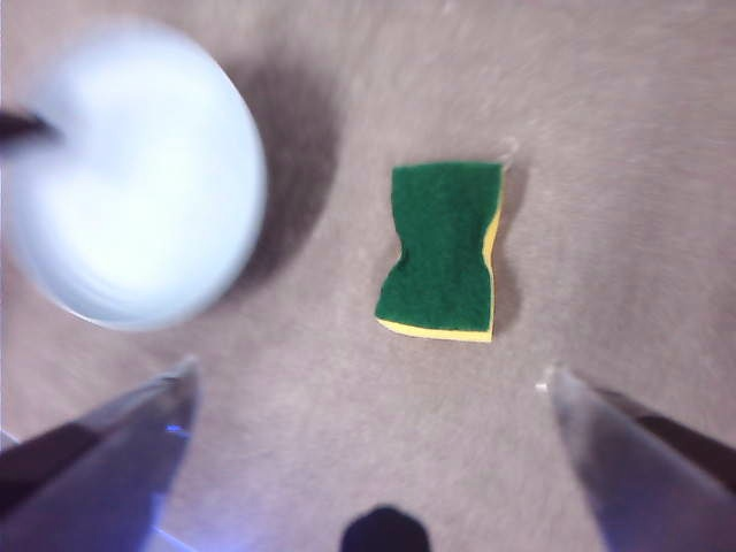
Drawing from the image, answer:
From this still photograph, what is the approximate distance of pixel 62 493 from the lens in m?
0.07

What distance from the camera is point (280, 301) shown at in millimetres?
361

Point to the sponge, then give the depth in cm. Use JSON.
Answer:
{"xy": [443, 250], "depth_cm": 29.8}

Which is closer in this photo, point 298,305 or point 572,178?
point 572,178

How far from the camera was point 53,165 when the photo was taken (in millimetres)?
405

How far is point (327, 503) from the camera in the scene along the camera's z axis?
317 millimetres

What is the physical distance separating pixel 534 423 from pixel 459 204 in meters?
0.13

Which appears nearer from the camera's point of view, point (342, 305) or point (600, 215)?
point (600, 215)

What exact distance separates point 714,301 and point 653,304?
28 millimetres

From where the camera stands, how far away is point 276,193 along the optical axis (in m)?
0.38

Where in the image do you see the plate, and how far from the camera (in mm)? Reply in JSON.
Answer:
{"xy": [127, 173], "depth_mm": 426}

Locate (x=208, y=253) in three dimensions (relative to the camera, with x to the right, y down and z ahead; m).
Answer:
(-0.124, -0.015, 0.383)

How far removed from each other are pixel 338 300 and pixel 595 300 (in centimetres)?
15.8

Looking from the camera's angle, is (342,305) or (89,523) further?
(342,305)

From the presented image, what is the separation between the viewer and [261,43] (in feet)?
1.40

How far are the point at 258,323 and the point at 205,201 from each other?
0.11 m

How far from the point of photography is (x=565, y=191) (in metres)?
0.31

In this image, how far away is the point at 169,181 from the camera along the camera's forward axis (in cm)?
41.3

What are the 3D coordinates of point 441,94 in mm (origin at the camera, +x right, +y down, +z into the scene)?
(44, -124, 357)
